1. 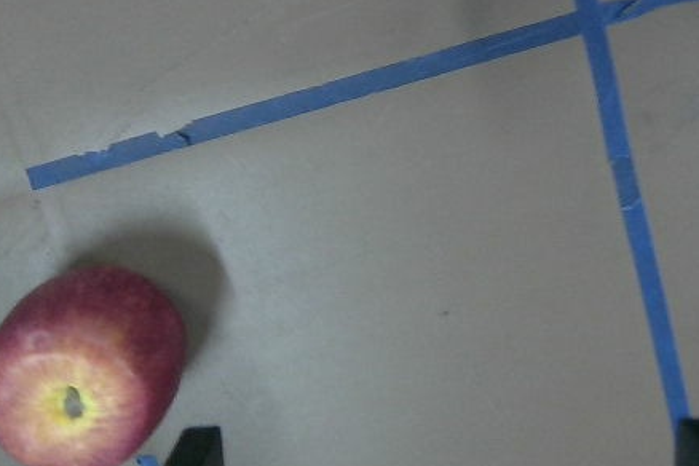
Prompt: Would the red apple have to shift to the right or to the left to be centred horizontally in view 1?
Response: right

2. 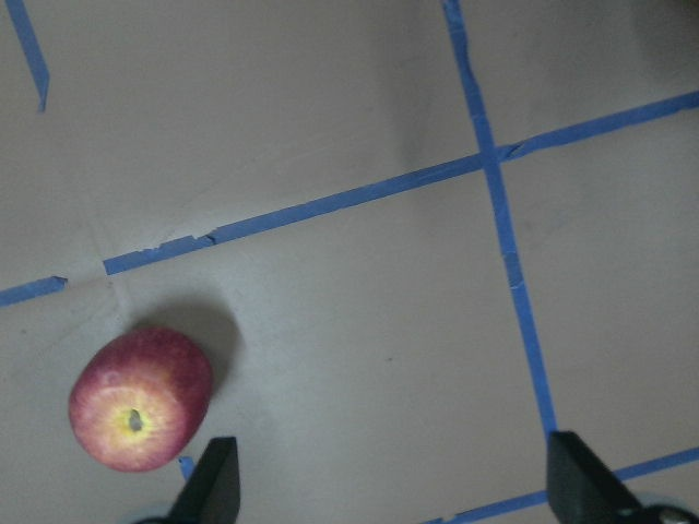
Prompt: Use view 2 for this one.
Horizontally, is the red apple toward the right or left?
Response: left

